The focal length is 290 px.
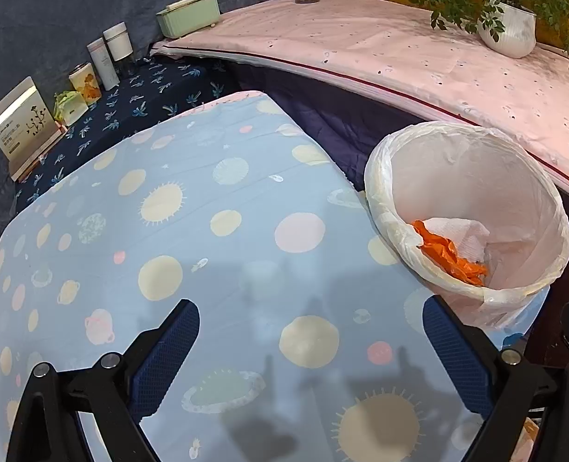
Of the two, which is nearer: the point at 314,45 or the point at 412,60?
the point at 412,60

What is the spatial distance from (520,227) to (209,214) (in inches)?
16.08

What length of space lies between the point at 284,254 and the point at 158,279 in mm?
132

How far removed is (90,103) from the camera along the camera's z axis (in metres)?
0.698

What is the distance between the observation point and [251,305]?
24.1 cm

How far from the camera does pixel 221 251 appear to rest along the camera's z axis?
0.278 m

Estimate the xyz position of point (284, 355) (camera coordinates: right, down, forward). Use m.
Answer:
(-0.001, 0.099, 0.212)

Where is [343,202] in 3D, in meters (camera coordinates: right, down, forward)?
(0.060, -0.029, 0.286)

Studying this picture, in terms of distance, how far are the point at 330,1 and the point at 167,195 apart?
0.990 metres

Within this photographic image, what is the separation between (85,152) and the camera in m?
0.528

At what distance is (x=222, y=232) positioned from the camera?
29.1 cm

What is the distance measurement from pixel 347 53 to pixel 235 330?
452 millimetres

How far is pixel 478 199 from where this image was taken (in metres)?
0.365

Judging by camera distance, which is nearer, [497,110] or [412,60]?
[497,110]

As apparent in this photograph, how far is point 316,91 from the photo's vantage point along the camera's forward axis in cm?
64.9

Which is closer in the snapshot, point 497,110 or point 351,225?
point 351,225

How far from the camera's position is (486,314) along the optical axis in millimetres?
198

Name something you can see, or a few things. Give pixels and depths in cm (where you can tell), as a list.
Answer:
- green box (189,15): 66.2 cm
- orange wrapper (451,254): 30.2 cm
- white paper towel (455,231): 38.4 cm
- blue planet-print table (168,250): 28.9 cm
- potted plant (507,27): 36.4 cm
- clear plastic bag (469,213)
